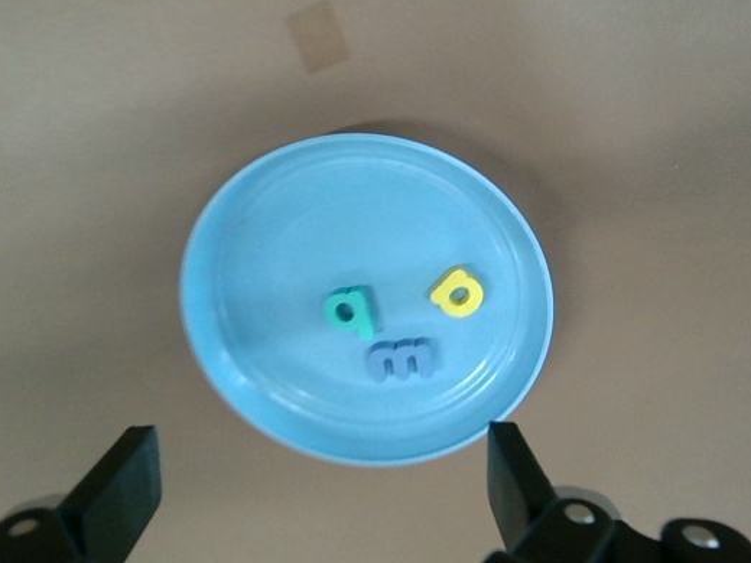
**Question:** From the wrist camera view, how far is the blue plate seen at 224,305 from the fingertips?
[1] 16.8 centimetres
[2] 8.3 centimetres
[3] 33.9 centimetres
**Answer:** 1

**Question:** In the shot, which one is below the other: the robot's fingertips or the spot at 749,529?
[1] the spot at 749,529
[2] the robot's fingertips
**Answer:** 1

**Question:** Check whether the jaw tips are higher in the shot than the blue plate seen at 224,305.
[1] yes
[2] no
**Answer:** 2

